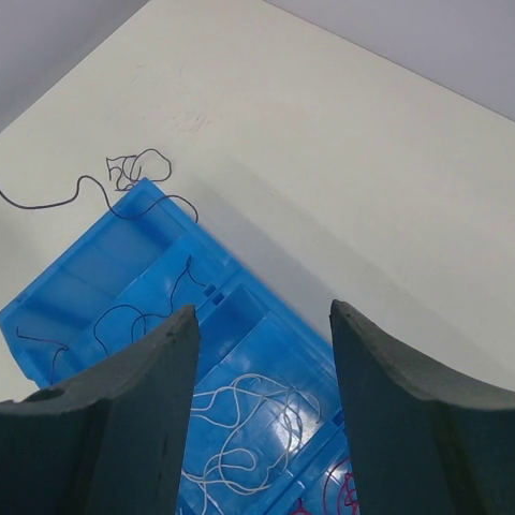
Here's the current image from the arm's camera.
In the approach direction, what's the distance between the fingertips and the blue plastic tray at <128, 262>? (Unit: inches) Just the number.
9

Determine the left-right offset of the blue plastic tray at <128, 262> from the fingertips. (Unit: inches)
left 6

